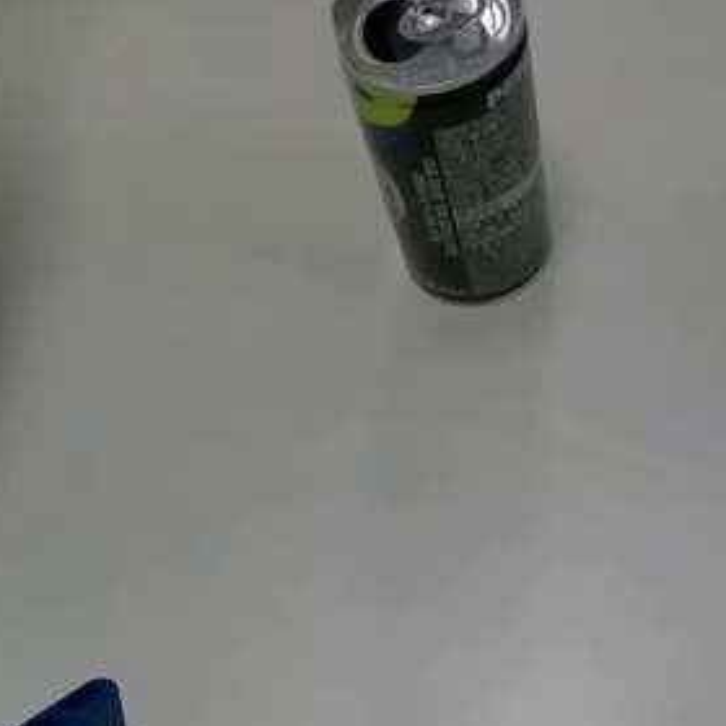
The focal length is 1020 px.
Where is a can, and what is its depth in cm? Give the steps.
Location: (436, 73)
Opposite edges: (368, 146), (532, 105)
Size in pixels = sqrt((532 - 368)^2 + (146 - 105)^2) = 169 px
Real size: about 4.7 cm
Distance = focal length * real size / size in pixels = 1020 * 4.7 / 169 = 28.4 cm
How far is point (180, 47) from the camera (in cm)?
42.2
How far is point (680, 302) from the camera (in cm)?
34.6
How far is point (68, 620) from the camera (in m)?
0.32
